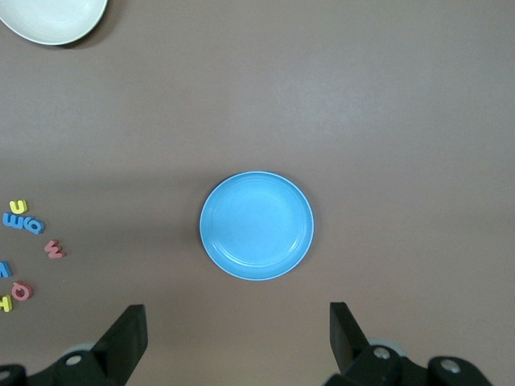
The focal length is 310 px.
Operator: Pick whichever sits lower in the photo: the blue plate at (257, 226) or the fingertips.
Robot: The fingertips.
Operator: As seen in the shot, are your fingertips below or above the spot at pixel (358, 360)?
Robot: Above.
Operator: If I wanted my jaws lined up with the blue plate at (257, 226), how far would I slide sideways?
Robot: 1.2 cm to the right.
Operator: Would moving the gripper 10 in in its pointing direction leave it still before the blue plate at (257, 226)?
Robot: Yes.
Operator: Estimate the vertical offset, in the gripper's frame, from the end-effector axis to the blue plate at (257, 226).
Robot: 4.3 cm down.
